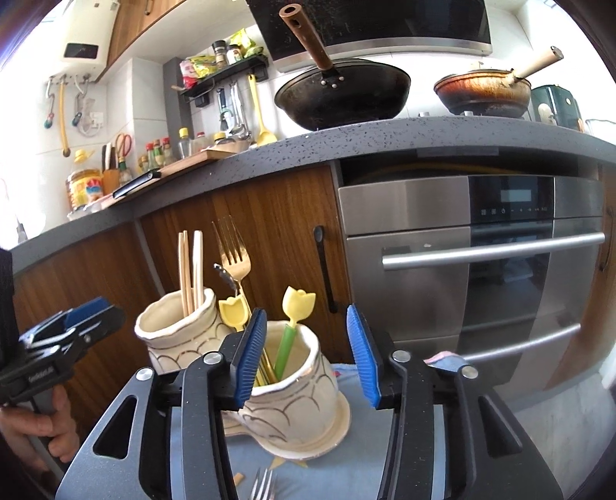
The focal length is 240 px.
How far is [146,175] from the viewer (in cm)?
30.3

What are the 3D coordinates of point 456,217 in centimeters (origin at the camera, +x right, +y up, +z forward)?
(22.0, 5.5, 30.0)

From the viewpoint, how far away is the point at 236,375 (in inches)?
2.76

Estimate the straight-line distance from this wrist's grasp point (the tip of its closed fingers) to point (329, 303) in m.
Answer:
0.27

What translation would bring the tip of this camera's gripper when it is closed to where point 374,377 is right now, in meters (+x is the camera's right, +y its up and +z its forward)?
(0.021, -0.006, -0.058)

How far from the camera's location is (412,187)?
305 mm

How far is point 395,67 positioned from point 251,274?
532mm

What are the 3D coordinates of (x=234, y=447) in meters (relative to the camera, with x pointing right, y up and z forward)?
(-0.077, -0.201, 0.176)

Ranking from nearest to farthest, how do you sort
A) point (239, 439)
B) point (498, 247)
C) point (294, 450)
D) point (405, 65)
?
1. point (294, 450)
2. point (239, 439)
3. point (498, 247)
4. point (405, 65)

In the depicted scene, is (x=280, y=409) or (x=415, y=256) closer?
(x=280, y=409)

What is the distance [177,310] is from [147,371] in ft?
0.55

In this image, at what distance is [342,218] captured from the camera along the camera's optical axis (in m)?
0.35

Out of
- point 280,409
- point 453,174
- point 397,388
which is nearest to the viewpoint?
point 397,388

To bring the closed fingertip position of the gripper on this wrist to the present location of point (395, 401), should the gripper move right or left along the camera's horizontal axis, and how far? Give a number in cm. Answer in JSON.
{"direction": "right", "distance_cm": 2.7}

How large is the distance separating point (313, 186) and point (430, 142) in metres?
0.18

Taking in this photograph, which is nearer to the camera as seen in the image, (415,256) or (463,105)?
(415,256)

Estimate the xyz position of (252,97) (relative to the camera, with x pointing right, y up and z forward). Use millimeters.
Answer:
(-230, 644, 797)

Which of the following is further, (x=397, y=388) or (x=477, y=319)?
(x=477, y=319)

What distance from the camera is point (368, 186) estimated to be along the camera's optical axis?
0.32 metres

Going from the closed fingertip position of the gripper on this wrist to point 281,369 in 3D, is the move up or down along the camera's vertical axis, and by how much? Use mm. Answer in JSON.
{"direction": "down", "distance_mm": 60}

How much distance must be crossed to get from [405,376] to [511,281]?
1.328ft

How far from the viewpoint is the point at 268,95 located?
804 mm

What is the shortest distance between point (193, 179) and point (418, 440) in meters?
0.43

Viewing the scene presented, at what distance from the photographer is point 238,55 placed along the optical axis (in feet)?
2.15

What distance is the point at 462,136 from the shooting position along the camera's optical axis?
9.22 inches

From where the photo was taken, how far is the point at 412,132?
253 millimetres

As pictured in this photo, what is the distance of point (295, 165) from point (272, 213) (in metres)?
0.10
